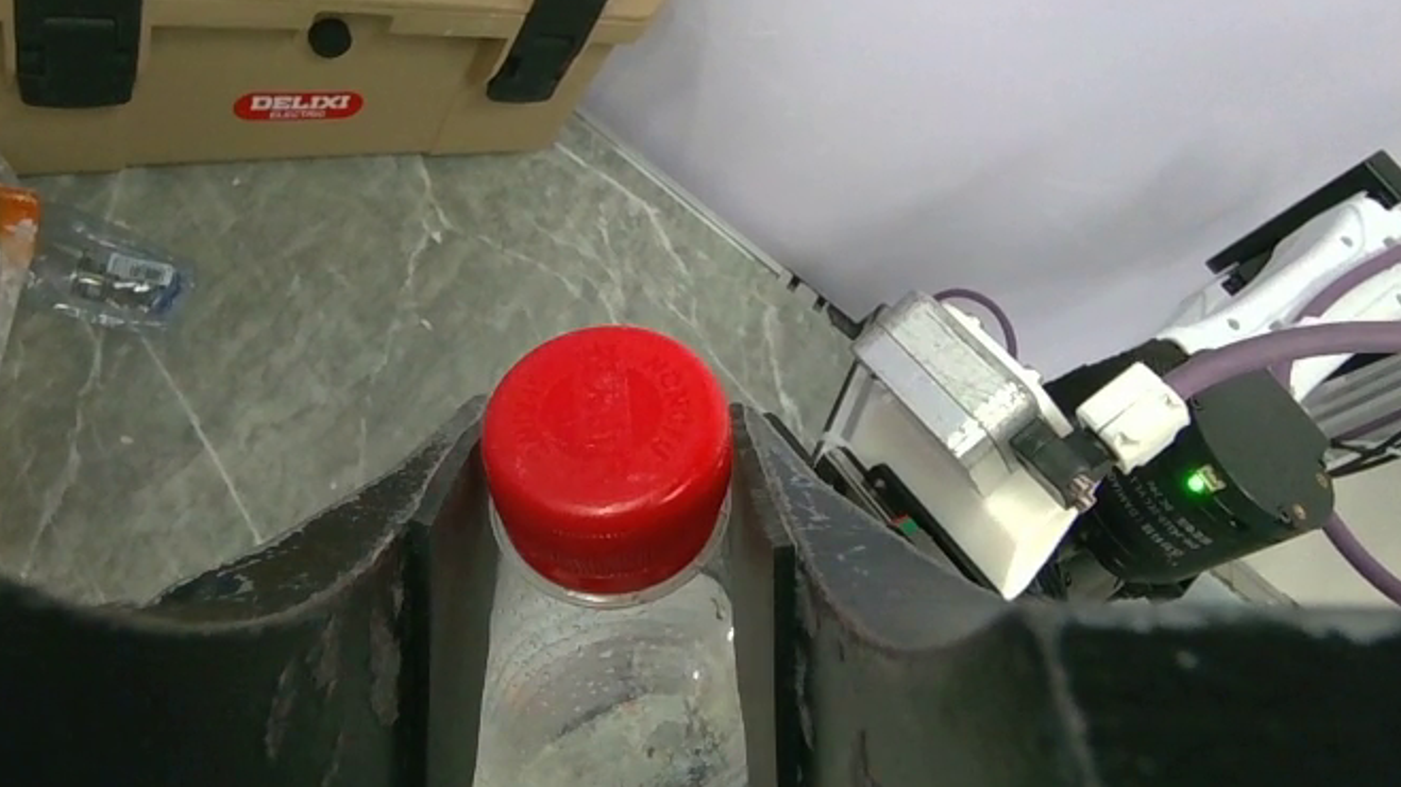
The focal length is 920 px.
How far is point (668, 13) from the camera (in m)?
0.76
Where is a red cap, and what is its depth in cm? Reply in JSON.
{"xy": [606, 411], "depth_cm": 12.2}
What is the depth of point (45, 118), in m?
0.48
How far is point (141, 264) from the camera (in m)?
0.53
